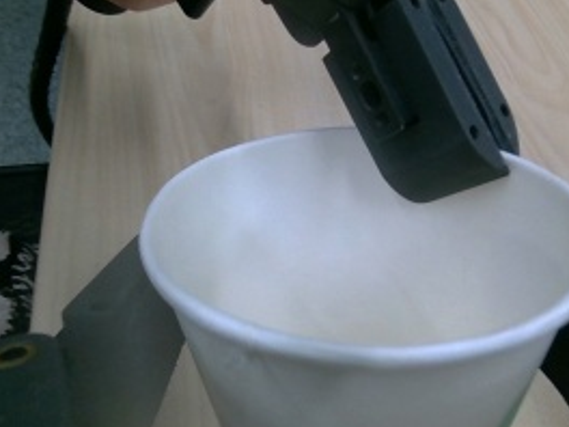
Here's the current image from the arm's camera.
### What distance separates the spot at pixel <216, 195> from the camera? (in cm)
8.6 cm

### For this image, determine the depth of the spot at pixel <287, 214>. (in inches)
3.8 in

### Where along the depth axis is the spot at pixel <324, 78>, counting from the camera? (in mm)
244 mm

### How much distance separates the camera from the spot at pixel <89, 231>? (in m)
0.193 m

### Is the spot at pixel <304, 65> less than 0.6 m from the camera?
yes

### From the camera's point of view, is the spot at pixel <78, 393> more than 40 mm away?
yes

